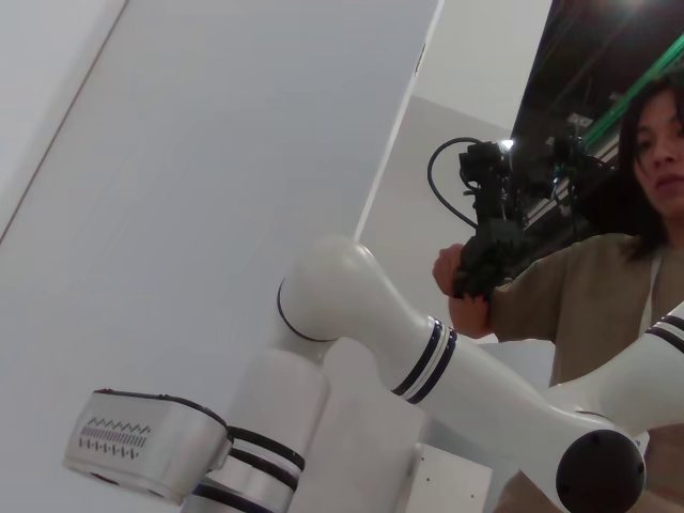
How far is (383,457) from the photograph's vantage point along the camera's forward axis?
1776 millimetres

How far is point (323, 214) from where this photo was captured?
82.7 centimetres

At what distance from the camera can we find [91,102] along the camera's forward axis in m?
0.83

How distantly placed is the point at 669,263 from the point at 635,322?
0.10 m

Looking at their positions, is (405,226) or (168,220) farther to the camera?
(405,226)

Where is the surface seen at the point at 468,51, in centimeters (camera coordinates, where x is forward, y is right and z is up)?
(220.9, 45.0, 70.2)

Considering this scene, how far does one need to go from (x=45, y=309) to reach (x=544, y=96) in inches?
164.30

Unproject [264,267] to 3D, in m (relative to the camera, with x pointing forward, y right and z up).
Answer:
(0.803, -0.087, -0.010)

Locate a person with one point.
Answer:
(630,246)

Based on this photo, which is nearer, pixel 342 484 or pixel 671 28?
pixel 342 484

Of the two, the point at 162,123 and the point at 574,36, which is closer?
the point at 162,123

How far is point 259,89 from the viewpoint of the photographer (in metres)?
0.86

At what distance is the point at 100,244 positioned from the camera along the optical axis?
79.1 cm

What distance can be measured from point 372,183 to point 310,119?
0.12 meters

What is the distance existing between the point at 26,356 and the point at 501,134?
1716 millimetres

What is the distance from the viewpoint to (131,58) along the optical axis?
857mm

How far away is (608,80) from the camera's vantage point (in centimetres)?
410.6

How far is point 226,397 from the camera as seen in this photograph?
0.76 metres
